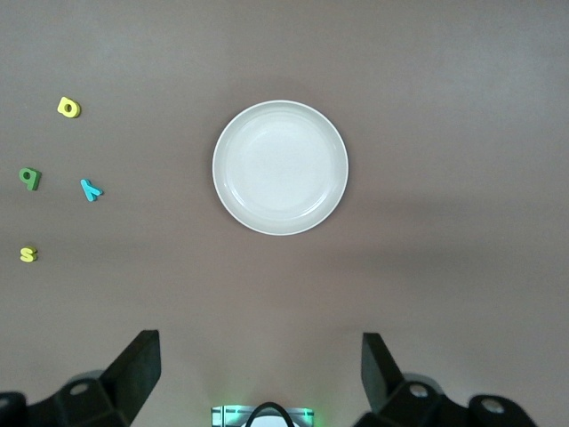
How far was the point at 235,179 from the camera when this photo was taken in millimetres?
522

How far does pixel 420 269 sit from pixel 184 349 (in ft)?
1.432

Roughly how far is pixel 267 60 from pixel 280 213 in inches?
8.79

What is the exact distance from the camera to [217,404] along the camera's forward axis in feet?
2.139

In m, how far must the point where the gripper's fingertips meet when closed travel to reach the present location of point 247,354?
0.500

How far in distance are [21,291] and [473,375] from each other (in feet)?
2.691

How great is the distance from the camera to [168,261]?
0.568 meters

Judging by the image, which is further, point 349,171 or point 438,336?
point 438,336

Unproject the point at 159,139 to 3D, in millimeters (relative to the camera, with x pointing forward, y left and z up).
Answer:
(512, 190, 113)

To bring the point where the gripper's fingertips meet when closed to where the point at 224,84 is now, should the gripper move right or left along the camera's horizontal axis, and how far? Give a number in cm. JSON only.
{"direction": "left", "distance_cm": 7.8}

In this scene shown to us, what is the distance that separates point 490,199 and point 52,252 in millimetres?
714

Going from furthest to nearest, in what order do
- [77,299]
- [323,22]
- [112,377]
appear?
1. [77,299]
2. [323,22]
3. [112,377]

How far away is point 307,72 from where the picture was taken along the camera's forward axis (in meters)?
0.488

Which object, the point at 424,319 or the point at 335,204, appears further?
the point at 424,319

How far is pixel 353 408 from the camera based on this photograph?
658mm

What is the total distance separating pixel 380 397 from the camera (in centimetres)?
12.0

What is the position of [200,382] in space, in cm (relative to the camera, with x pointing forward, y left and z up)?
(63.7, 16.1, -31.1)

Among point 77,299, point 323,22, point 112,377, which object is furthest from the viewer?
point 77,299

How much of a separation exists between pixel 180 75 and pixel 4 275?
448 mm

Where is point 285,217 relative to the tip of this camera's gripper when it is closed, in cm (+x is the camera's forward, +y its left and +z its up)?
(37.6, -0.9, 5.6)

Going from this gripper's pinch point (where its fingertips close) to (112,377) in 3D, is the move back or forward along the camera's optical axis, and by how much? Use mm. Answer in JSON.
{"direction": "back", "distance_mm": 51}

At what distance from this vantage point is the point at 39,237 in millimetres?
553

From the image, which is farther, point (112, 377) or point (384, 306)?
point (384, 306)

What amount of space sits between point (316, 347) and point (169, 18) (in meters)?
0.571

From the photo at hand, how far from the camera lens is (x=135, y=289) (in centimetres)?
58.2

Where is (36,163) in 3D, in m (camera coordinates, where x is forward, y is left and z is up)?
(0.519, 0.382, 0.079)

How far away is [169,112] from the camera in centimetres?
50.1
